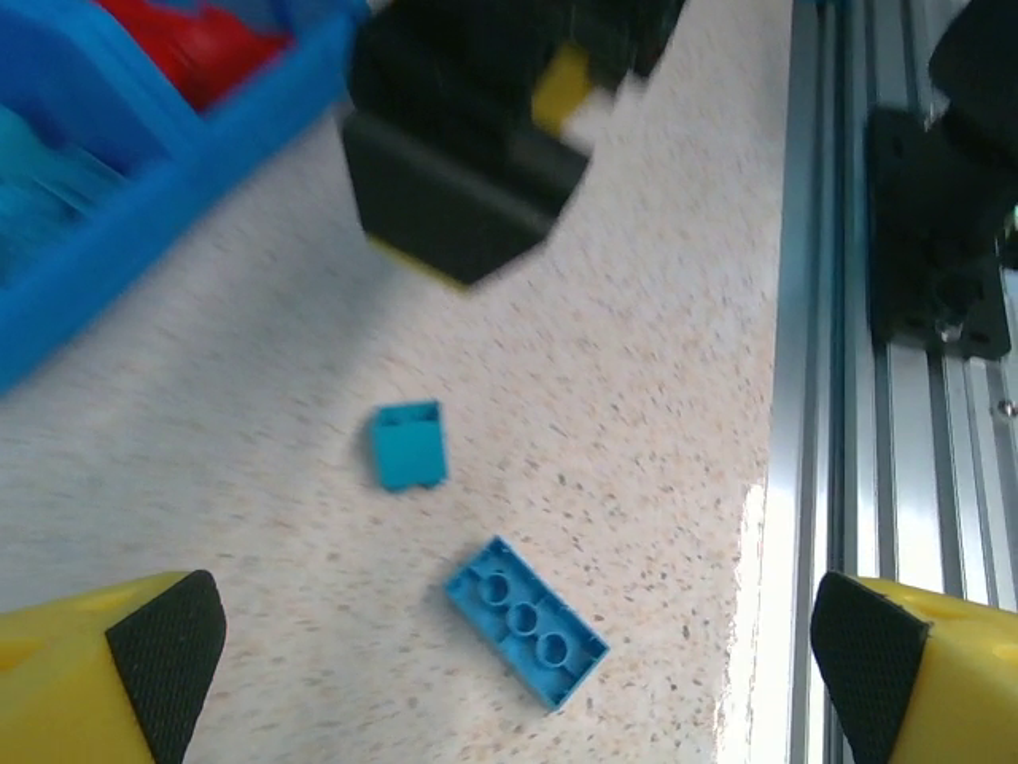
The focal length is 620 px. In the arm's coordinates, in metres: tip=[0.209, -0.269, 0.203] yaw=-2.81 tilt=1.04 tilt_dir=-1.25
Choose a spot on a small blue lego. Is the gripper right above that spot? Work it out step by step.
Small blue lego: pixel (500, 596)
Where the gripper would land: (508, 709)
Offset right in the image ≈ -0.004 m
Offset up in the image ≈ 0.040 m
Image right, in the arm's axes = (cos(yaw), sin(yaw)) = (cos(-2.81), sin(-2.81)) = (-0.946, -0.326)
Image up, in the arm's axes = (-sin(yaw), cos(yaw)) = (0.326, -0.946)
Move = offset right × image right + offset up × image up = -0.004 × (-0.946, -0.326) + 0.040 × (0.326, -0.946) = (0.017, -0.037) m
Target = tip + move = (0.209, -0.269) + (0.017, -0.037) = (0.226, -0.306) m
Length of the move = √(0.017² + (-0.037)²) = 0.041 m
Lined up (within 0.02 m)? 0.041 ≥ 0.02, so no
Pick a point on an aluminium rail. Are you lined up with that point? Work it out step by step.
Aluminium rail: pixel (893, 481)
Where the gripper would land: (508, 709)
Offset right in the image ≈ 0.188 m
Offset up in the image ≈ 0.101 m
Image right, in the arm's axes = (cos(yaw), sin(yaw)) = (cos(-2.81), sin(-2.81)) = (-0.946, -0.326)
Image up, in the arm's axes = (-sin(yaw), cos(yaw)) = (0.326, -0.946)
Move = offset right × image right + offset up × image up = 0.188 × (-0.946, -0.326) + 0.101 × (0.326, -0.946) = (-0.145, -0.157) m
Target = tip + move = (0.209, -0.269) + (-0.145, -0.157) = (0.064, -0.426) m
Length of the move = √((-0.145)² + (-0.157)²) = 0.214 m
Lined up (within 0.02 m)? 0.214 ≥ 0.02, so no
